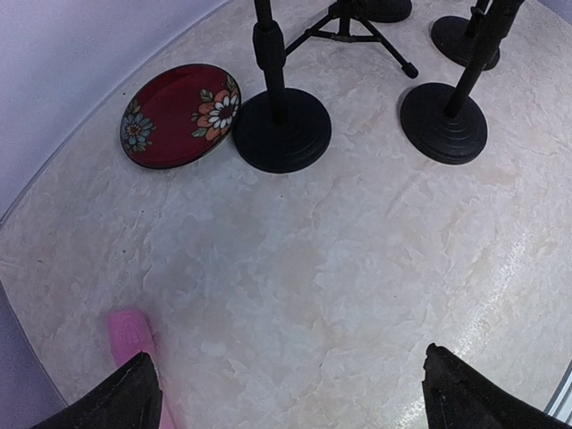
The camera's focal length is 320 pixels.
For a person standing where the camera is and facing the same way, which hand, right or left, is farther from the stand at (443, 122)?
A: left B: right
Answer: A
If a pan meant to centre the red flowered disc went the wrong way, which edge of the view would the red flowered disc drift toward, left or right?
A: left B: right
Answer: A
